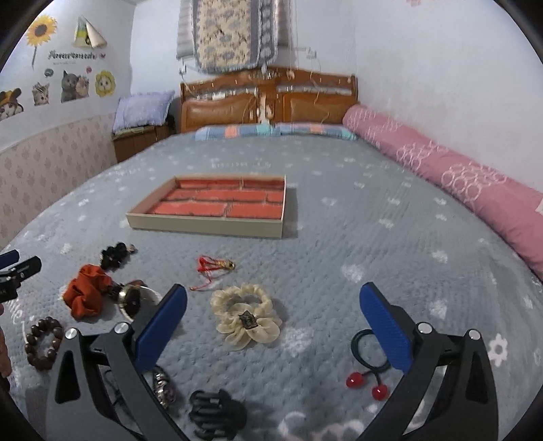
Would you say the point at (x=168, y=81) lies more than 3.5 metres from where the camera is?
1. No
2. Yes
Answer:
1
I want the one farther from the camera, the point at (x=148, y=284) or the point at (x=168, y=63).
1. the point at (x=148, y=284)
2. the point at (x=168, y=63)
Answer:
2
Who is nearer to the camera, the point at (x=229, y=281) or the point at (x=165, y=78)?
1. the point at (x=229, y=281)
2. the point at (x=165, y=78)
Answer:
1
